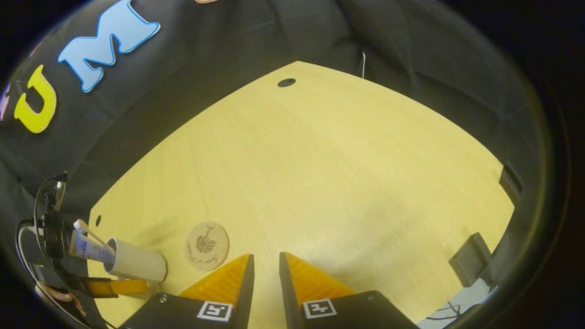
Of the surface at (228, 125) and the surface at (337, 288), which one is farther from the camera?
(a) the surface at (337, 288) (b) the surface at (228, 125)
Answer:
(b)
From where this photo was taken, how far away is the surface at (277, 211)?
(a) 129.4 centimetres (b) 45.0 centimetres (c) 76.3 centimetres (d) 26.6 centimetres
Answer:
(d)
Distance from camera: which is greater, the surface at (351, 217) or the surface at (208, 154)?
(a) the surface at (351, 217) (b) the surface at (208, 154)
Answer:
(b)
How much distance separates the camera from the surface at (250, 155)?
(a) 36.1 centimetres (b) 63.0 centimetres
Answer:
(a)
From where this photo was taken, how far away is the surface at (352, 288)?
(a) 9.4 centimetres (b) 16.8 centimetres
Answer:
(b)
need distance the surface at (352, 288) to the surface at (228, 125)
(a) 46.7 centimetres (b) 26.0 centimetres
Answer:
(a)
